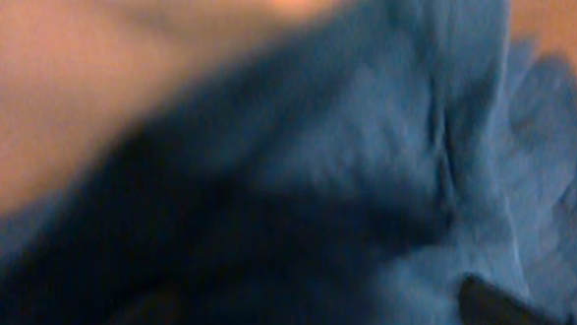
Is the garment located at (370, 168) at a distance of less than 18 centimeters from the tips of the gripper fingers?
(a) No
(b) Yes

(b) Yes

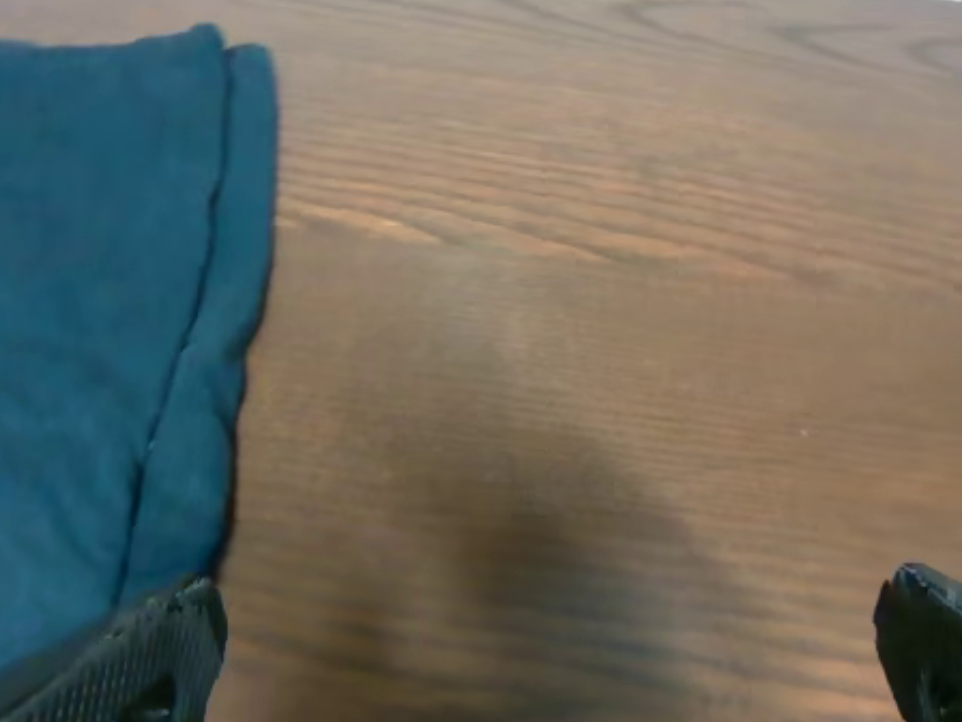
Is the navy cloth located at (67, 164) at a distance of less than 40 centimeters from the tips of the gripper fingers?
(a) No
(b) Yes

(b) Yes

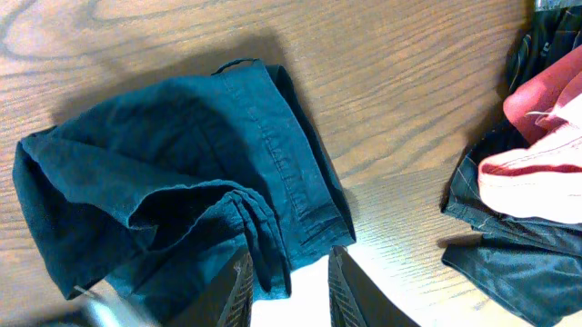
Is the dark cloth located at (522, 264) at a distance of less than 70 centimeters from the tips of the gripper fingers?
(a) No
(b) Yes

(b) Yes

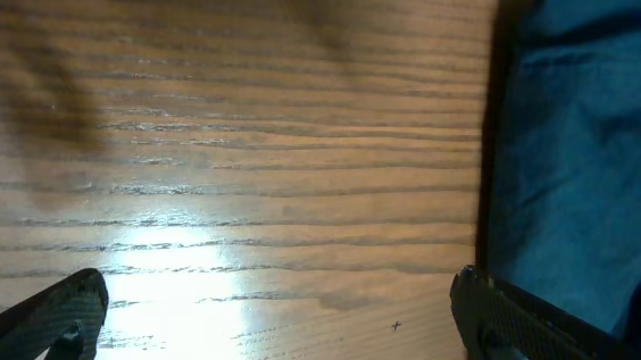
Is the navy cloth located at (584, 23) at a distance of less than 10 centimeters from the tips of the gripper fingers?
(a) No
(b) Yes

(a) No

